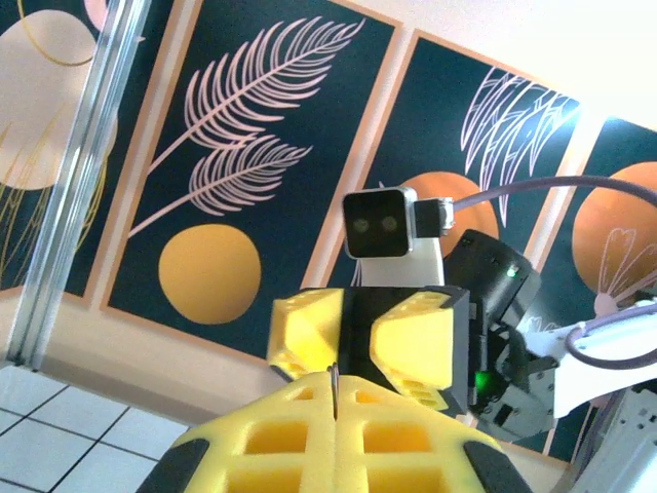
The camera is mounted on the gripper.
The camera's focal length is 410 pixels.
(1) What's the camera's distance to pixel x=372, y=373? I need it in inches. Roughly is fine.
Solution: 9
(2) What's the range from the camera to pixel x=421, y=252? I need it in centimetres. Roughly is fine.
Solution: 24
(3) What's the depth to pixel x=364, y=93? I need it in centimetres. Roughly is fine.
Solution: 68
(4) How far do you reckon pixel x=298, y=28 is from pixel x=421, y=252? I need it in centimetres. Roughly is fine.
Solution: 56
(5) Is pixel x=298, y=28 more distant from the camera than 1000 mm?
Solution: Nope.
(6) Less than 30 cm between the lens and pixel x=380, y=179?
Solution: Nope.
